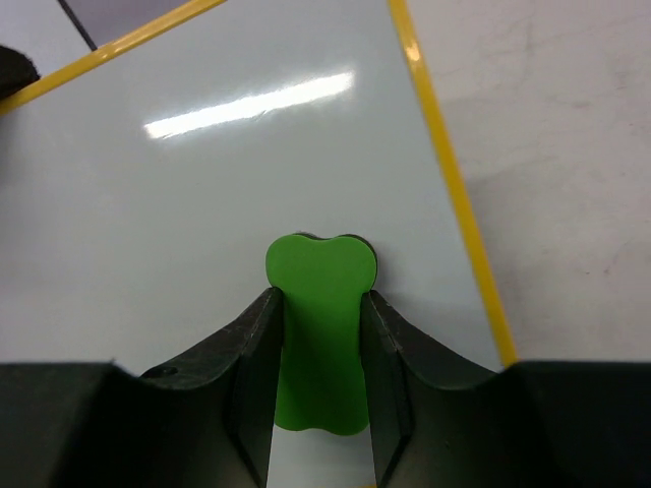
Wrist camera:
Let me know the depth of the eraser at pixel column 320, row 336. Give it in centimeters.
The camera is 13.8 centimeters from the eraser at pixel column 320, row 336.
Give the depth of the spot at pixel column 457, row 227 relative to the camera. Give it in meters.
It's about 0.141 meters away.
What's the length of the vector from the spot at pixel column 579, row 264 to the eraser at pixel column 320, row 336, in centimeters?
Roughly 14.3 centimeters in a straight line.
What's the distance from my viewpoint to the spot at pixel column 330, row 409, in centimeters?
Around 14.1 centimeters.
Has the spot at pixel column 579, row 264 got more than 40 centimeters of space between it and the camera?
No
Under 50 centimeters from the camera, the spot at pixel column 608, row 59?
Yes
